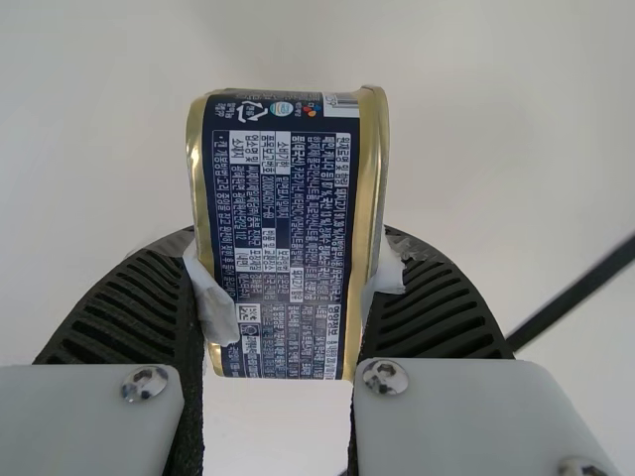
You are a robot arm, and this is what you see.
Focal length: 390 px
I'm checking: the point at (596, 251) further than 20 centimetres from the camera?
Yes.
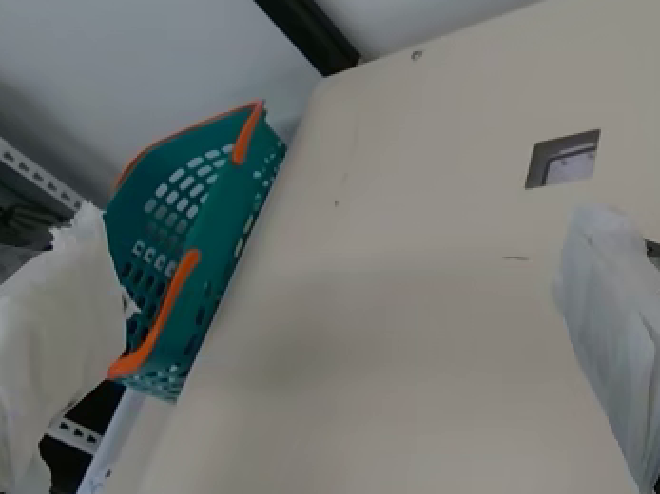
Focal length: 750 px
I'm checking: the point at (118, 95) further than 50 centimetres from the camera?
Yes.
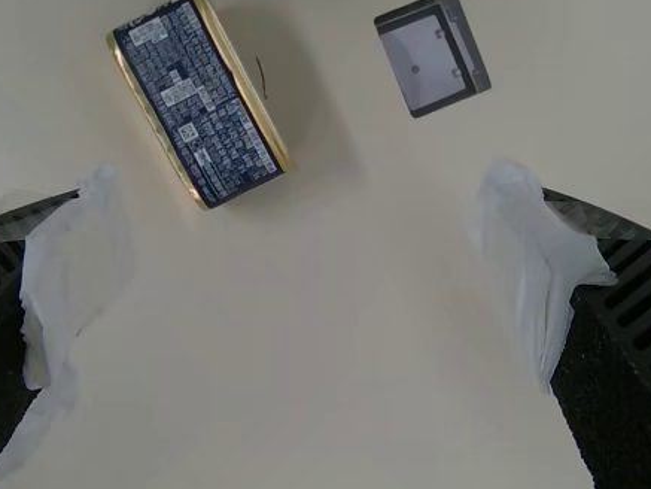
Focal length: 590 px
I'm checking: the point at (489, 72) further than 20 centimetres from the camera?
Yes.
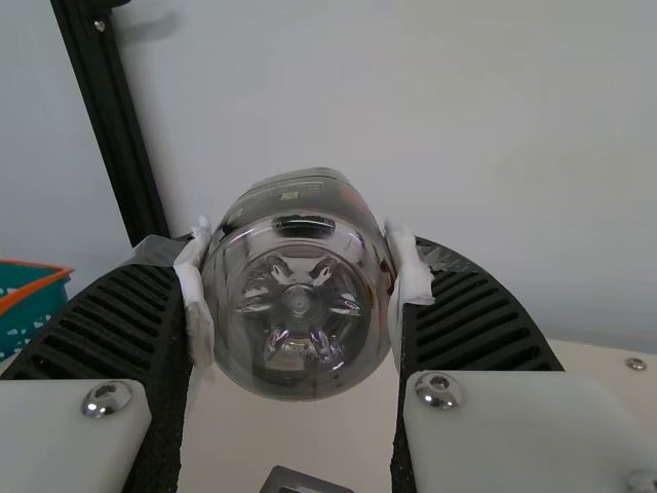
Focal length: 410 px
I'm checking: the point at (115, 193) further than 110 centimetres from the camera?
No.
